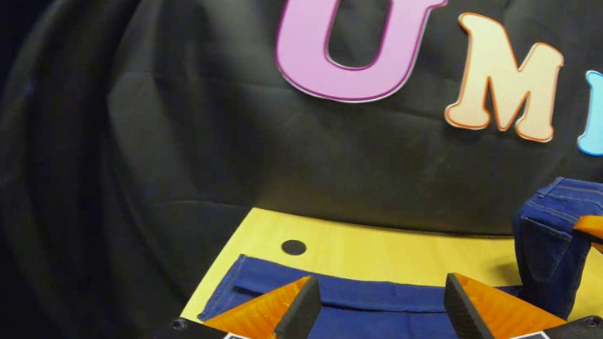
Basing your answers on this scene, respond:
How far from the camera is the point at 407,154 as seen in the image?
20.57 inches

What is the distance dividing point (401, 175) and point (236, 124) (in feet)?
1.263

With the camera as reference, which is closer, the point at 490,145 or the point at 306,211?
the point at 490,145

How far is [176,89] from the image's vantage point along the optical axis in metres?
0.550

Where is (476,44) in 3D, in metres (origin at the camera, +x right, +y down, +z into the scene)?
(0.329, -0.294, 0.393)

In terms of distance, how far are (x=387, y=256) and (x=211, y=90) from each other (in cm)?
55.9

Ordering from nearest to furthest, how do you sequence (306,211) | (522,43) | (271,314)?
(271,314) < (522,43) < (306,211)

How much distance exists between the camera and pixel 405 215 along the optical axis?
0.605m

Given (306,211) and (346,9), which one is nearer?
(346,9)

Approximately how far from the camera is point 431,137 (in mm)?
493

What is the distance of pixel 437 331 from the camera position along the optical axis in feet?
1.011

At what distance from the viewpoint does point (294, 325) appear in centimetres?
10.0

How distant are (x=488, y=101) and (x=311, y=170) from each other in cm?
42.4

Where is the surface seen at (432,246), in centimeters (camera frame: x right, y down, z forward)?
(30.6, 21.8, 56.1)

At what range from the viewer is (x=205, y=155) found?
24.56 inches

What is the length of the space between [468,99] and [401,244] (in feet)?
1.330

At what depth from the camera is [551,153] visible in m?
0.446
